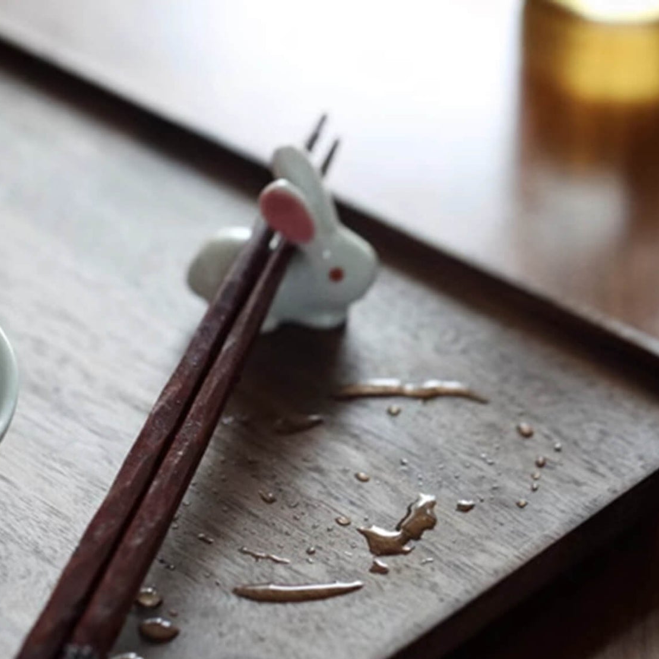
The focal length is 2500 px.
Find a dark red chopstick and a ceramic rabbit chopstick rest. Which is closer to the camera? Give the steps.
Dark red chopstick: at (104, 533), depth ≈ 54.4 cm
Ceramic rabbit chopstick rest: at (314, 238), depth ≈ 61.9 cm
Depths: 54.4 < 61.9
Closer to the camera: dark red chopstick
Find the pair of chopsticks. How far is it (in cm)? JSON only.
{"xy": [120, 543], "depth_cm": 54.4}
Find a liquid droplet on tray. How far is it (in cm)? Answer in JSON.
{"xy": [406, 389], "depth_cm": 61.7}
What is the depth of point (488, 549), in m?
0.571
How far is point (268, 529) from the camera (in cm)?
57.3
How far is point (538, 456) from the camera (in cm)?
59.8
